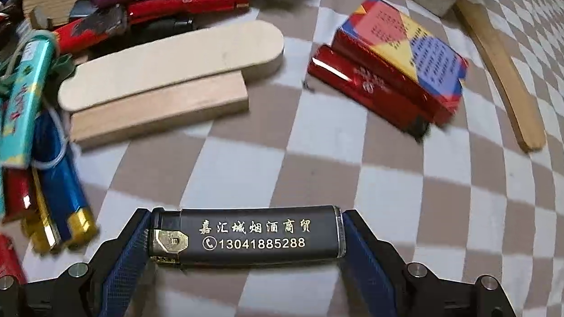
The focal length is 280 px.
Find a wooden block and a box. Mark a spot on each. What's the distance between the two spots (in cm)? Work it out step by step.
Wooden block: at (203, 98), depth ≈ 13.4 cm
Box: at (382, 39), depth ≈ 14.6 cm
Gap in the image plane ≈ 10.9 cm
Depth gap = 14.6 − 13.4 = 1.2 cm
Distance = √(gap in the image plane² + depth gap²) = √(10.9² + 1.2²) = 11.0 cm
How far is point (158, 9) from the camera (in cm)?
14.7
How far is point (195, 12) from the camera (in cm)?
15.9
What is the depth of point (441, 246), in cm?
11.2
